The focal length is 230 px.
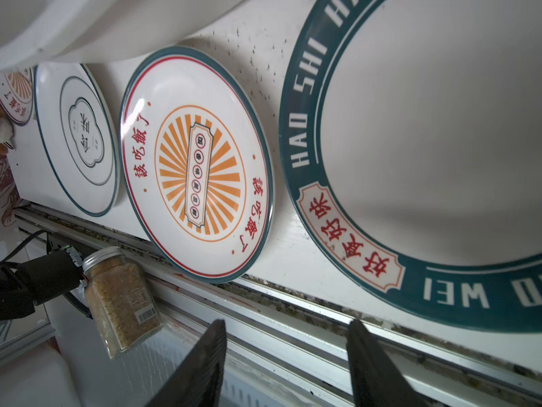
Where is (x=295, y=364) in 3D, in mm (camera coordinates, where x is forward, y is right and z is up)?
(205, 23, -134)

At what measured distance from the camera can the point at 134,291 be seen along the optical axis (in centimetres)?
28.9

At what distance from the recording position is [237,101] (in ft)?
0.495

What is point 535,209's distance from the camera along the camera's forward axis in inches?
3.81

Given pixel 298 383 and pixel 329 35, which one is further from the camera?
pixel 298 383

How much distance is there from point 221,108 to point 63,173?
0.292 m

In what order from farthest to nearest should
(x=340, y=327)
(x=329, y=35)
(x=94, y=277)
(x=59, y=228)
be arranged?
(x=59, y=228)
(x=94, y=277)
(x=340, y=327)
(x=329, y=35)

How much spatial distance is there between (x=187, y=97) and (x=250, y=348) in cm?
22.7

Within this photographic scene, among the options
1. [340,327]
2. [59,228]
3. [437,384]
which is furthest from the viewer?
[59,228]

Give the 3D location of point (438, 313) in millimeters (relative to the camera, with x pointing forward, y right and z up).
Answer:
(118, 91, -56)

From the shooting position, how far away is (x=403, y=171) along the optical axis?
0.122 metres

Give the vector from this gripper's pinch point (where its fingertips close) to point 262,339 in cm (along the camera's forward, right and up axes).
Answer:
(12.6, -1.3, -7.2)

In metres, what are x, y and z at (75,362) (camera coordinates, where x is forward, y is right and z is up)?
(0.591, -0.467, -0.358)

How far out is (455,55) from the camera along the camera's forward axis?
98 mm

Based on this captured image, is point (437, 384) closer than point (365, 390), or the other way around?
point (365, 390)

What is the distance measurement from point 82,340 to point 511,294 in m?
0.702

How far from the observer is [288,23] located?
13.6 centimetres

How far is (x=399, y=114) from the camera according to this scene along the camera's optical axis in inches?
4.57

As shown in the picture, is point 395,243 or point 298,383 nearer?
point 395,243

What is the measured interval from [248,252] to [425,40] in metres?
0.161

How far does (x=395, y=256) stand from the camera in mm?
131

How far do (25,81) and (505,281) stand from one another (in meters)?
0.553

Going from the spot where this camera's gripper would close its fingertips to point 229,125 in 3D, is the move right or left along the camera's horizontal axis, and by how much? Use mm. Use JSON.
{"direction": "left", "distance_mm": 36}

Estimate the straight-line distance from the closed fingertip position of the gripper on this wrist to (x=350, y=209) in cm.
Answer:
7.9

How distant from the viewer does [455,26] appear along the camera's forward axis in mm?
96

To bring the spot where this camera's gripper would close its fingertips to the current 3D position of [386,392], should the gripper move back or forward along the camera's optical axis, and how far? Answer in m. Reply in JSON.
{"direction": "back", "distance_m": 0.035}
